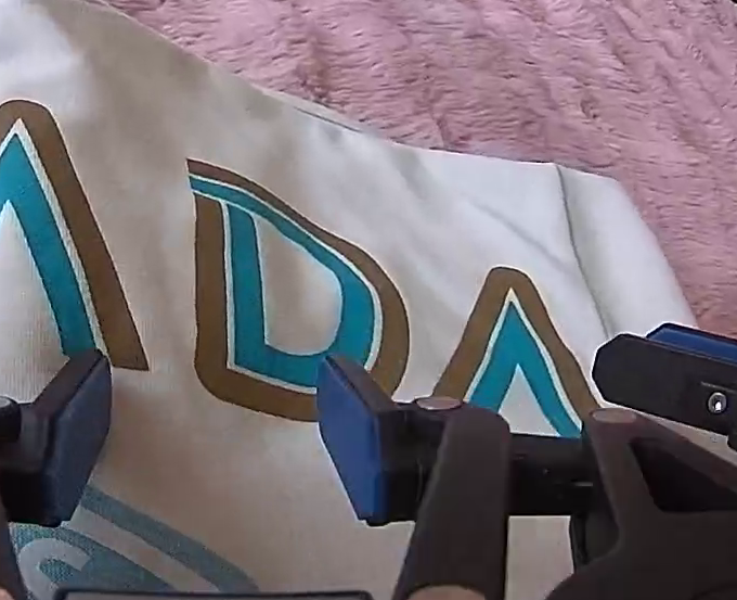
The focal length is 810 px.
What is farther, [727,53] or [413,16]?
[727,53]

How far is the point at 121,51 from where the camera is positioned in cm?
24.2

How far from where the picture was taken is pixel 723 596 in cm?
6.5

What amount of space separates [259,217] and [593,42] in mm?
360

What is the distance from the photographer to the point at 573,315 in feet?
0.858

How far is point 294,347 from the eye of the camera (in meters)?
0.206

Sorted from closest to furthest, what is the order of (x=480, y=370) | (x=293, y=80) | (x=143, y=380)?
(x=143, y=380) < (x=480, y=370) < (x=293, y=80)

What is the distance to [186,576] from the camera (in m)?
0.148

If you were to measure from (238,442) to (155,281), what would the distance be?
0.046 m

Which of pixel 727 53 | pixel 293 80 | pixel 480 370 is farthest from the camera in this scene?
pixel 727 53

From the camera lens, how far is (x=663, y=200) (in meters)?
0.420

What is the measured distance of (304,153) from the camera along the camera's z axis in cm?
27.2

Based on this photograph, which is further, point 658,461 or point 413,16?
point 413,16

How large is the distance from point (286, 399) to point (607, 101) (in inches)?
13.97

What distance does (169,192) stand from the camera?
217 mm

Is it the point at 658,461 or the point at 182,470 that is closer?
the point at 658,461

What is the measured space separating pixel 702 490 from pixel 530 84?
0.382m

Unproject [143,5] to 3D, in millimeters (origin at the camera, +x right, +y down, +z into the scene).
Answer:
(-92, -122, 311)

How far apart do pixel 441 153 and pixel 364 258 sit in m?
0.080

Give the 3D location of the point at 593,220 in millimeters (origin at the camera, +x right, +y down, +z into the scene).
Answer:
(88, -28, 306)

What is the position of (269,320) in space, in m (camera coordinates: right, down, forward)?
(-0.025, 0.005, 0.208)

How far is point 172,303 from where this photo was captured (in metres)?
0.194

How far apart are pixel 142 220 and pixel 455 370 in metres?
0.095
